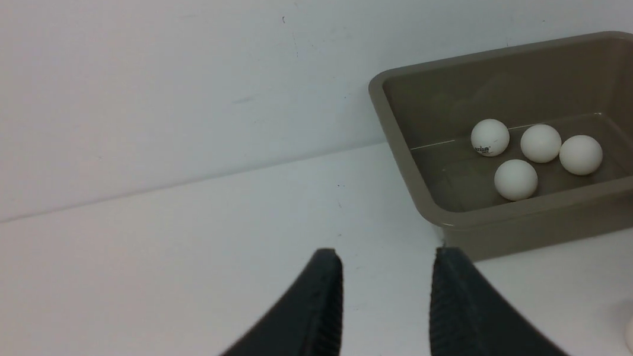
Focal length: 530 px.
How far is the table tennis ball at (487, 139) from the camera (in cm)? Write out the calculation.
Actual size ≈ 4.0 cm
Edge pixels: (479, 153), (500, 121)
Apparent size = √((500 - 479)² + (153 - 121)²) = 38 px
Distance = focal length × actual size / apparent size = 530 × 4.0 / 38 = 55.8 cm
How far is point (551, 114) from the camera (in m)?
0.612
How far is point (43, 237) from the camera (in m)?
0.521
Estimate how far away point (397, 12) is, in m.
0.514
